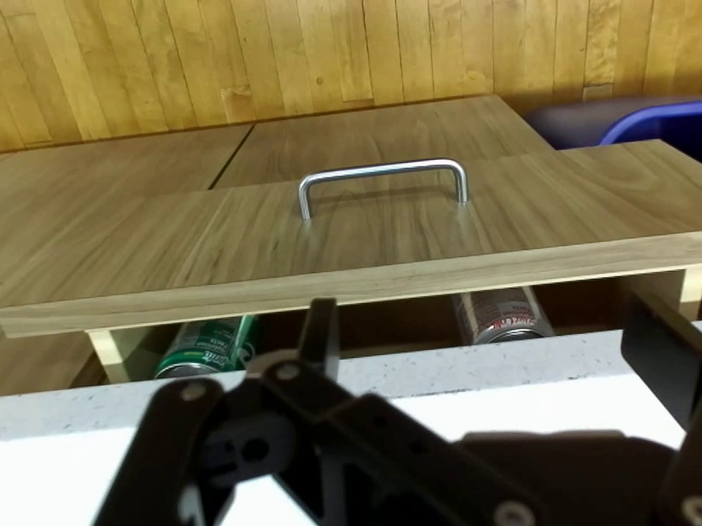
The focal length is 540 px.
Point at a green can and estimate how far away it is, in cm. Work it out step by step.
Location: (211, 348)
Opposite edges: (166, 352), (254, 341)
Apparent size = √((254 - 166)² + (352 - 341)²) = 89 px
True size ≈ 5.5 cm
Depth = focal length · true size / apparent size = 540 · 5.5 / 89 = 33.4 cm
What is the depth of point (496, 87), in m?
1.023
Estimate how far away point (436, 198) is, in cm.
34.3
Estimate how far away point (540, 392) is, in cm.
26.9
